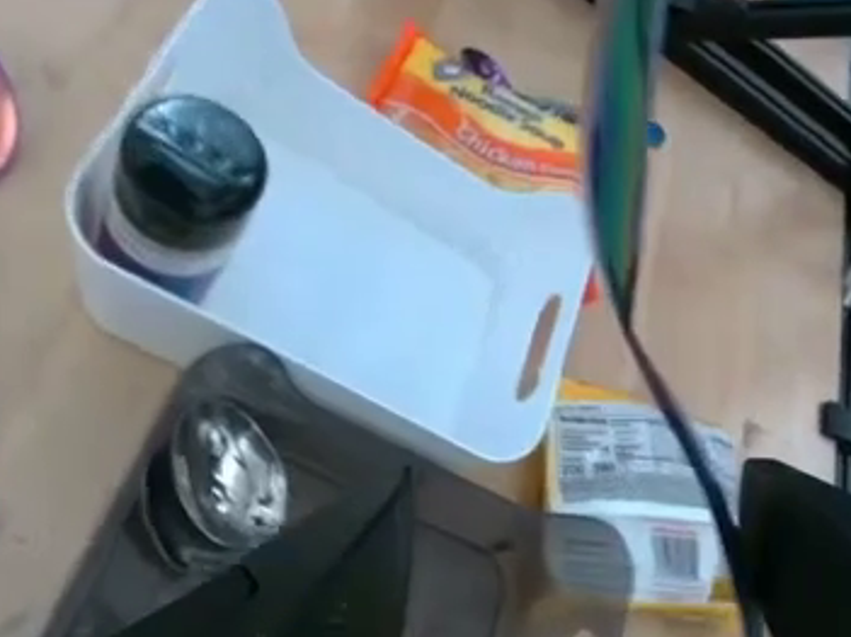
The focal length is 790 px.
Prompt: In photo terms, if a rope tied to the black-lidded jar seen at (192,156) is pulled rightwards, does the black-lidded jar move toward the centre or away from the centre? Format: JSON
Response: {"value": "toward the centre"}

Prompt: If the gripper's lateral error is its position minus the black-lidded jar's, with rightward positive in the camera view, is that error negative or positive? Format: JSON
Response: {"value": "positive"}

